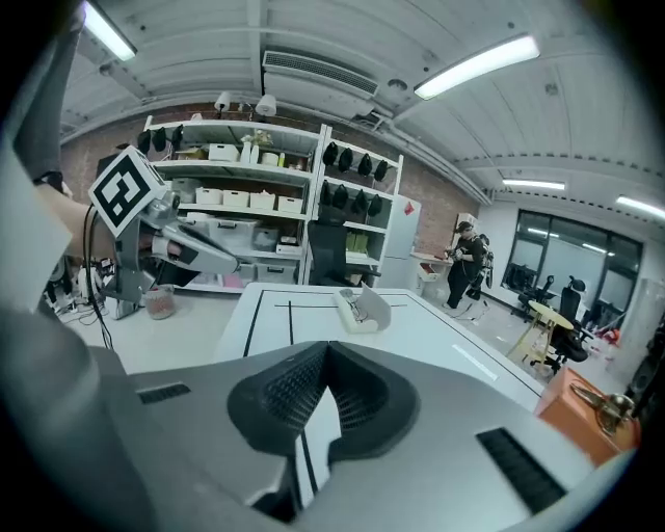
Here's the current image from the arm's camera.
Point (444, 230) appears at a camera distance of 3.06 m.
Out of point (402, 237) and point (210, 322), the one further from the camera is point (402, 237).
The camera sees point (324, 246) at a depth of 1.26 m.
